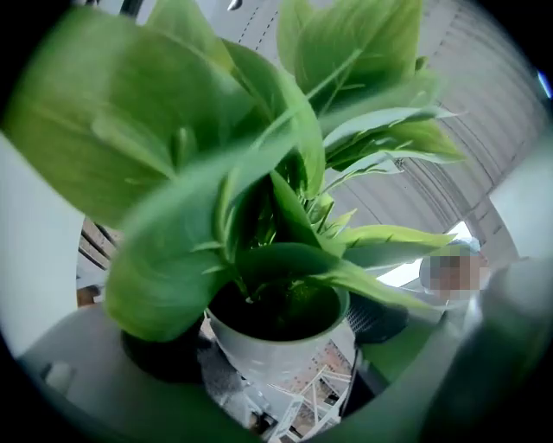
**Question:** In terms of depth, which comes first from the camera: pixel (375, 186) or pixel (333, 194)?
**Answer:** Pixel (375, 186).

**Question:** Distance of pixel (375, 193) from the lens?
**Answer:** ~1.36 m.

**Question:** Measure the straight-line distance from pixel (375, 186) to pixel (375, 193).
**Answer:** ~0.08 m.

